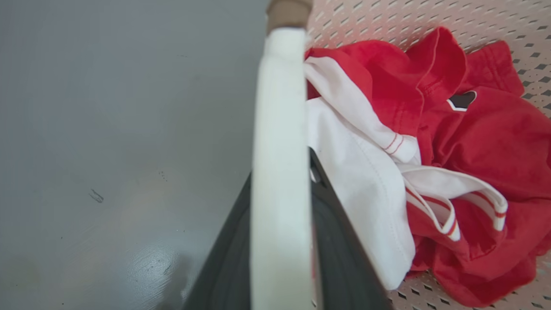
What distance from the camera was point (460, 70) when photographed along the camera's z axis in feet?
0.531

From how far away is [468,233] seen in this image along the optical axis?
0.463 ft

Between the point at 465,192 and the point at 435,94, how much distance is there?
7.8 centimetres

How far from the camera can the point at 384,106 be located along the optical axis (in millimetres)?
162

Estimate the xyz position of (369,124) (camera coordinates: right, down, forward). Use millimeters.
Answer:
(52, -17, 128)

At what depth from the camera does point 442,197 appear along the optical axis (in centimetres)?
13.5

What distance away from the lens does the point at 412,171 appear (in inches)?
5.42

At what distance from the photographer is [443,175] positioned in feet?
0.436

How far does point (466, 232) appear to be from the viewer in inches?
5.57

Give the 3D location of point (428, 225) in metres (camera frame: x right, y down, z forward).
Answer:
(0.088, 0.041, 0.135)

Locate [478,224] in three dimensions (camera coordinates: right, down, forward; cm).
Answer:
(12.2, 4.2, 13.7)

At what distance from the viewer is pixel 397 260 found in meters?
0.118

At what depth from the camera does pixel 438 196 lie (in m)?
0.136

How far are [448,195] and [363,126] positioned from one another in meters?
0.065
